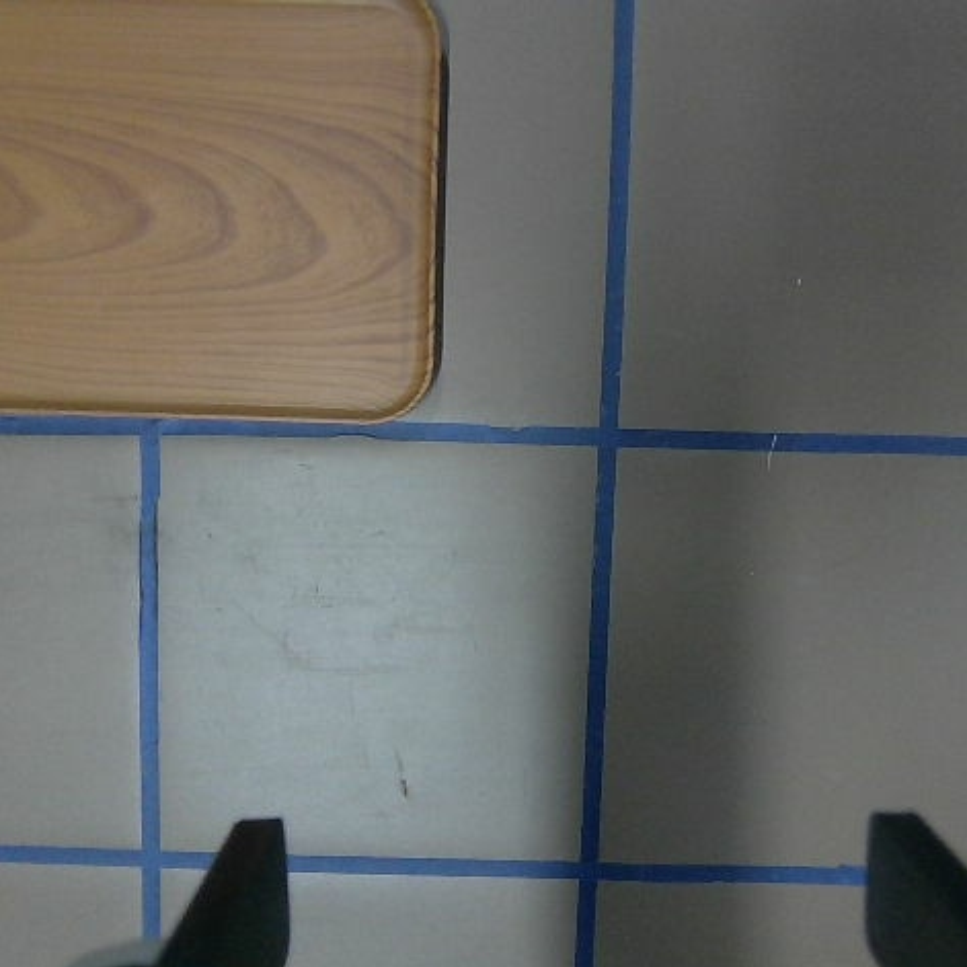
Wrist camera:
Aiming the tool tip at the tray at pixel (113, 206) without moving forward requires 0.210 meters to the left and 0.168 meters up.
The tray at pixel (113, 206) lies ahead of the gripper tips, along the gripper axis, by 0.346 meters.
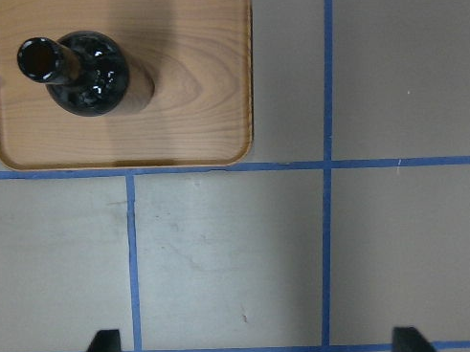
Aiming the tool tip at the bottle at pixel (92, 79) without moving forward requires 0.114 meters to the left and 0.114 meters up.
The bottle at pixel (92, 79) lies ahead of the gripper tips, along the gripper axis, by 0.203 meters.
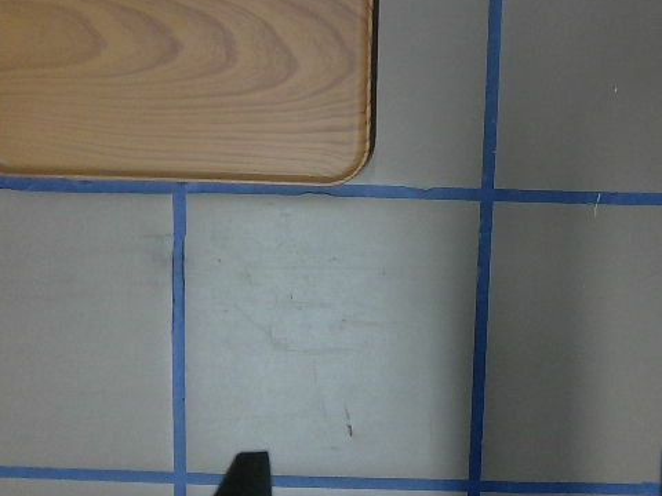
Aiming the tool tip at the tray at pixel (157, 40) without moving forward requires 0.208 meters to the left and 0.168 meters up.
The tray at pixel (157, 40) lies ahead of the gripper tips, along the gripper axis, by 0.345 meters.
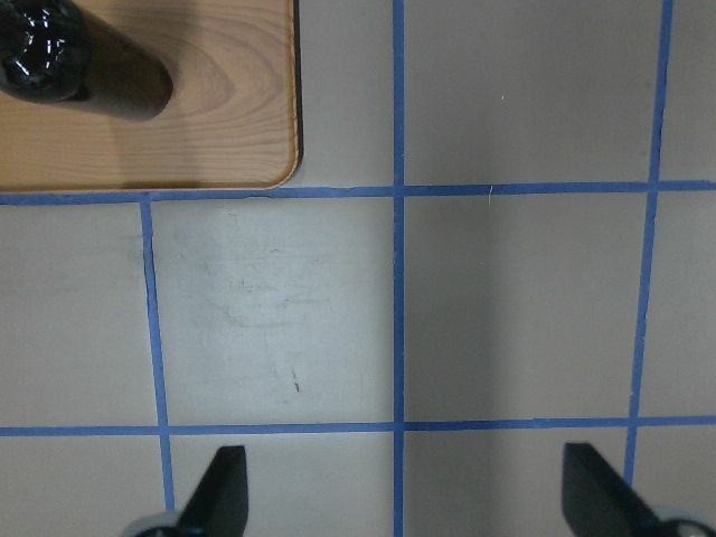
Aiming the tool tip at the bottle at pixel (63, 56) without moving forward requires 0.194 meters to the left and 0.168 meters up.
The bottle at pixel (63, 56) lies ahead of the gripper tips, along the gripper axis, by 0.170 meters.
